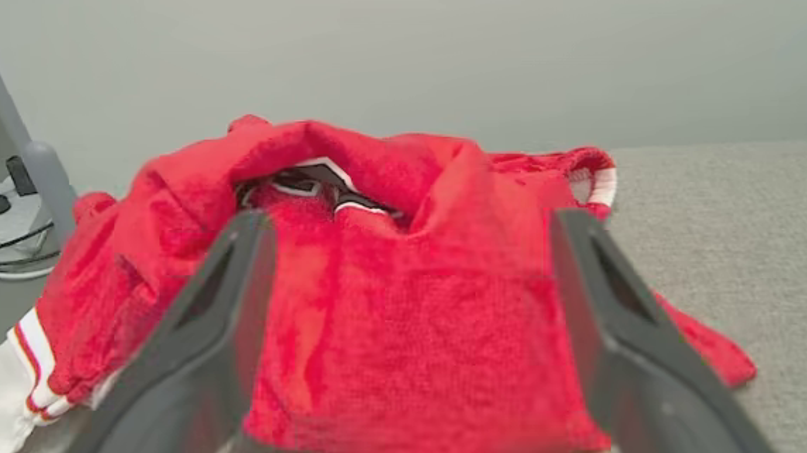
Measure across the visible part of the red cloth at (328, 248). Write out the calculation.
True size ≈ 11.9 cm
Edge pixels: (310, 452), (340, 129)
Size in pixels = √((340 - 310)² + (452 - 129)²) = 324 px
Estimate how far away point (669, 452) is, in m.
0.07
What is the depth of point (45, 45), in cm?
71.6
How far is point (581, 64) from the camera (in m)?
0.67
